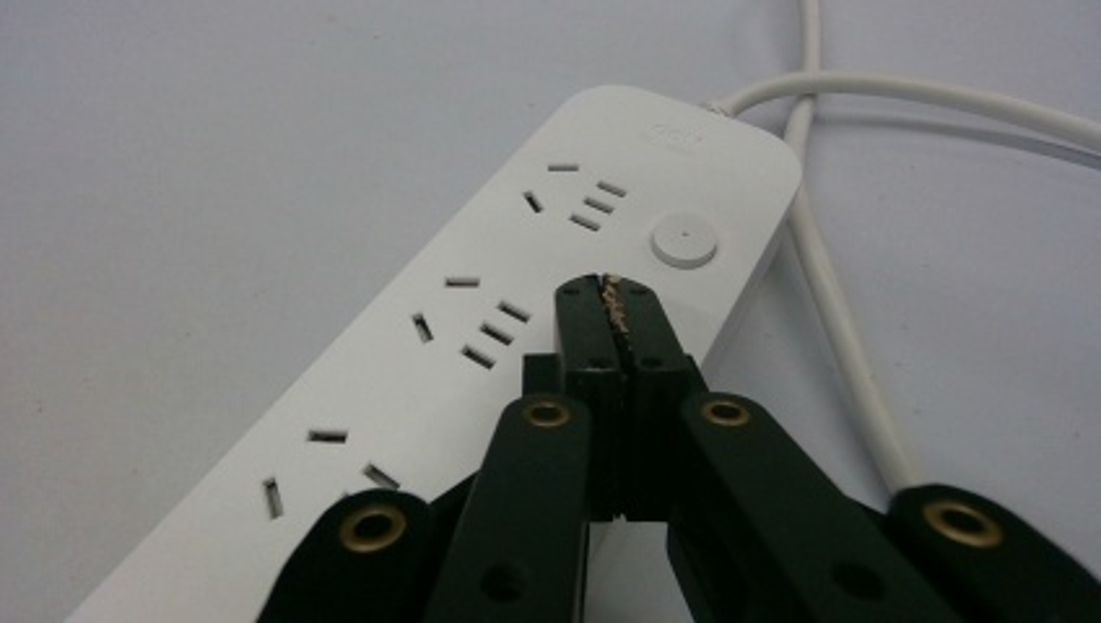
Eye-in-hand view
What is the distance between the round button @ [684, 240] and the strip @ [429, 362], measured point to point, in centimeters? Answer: ~6.1 cm
